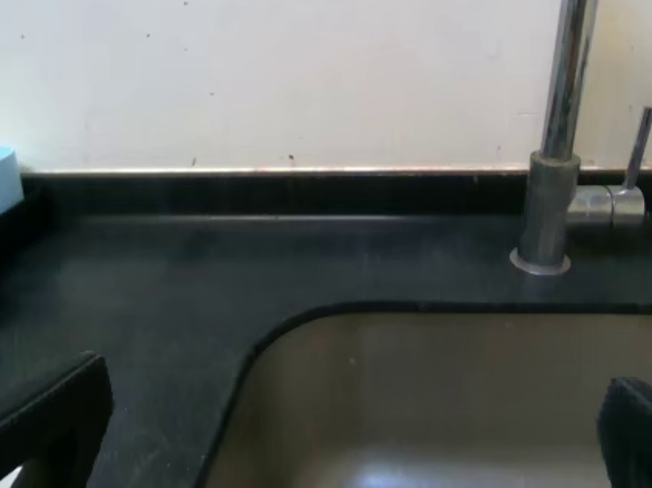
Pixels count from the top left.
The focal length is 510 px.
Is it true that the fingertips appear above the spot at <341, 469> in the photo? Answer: yes
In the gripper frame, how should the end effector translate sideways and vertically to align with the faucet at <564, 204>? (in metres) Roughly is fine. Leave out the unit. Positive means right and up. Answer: 0.16, -0.11
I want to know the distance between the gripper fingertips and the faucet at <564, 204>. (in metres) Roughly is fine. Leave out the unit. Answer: 0.35
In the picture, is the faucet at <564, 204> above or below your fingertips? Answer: above
